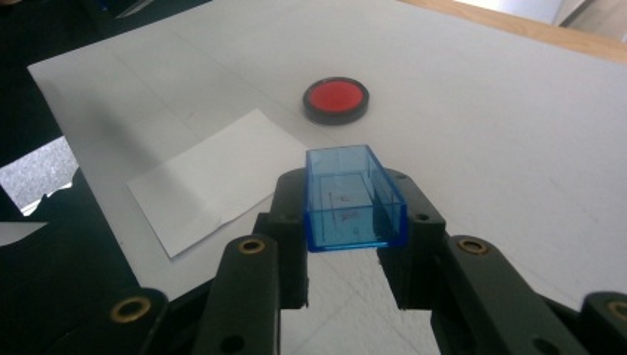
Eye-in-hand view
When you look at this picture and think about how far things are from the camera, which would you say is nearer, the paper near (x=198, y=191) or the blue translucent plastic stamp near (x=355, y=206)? The blue translucent plastic stamp is closer.
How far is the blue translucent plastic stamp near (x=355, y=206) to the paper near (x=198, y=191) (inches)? roughly 8.9 in
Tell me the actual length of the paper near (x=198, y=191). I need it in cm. It's 14.6 cm long.
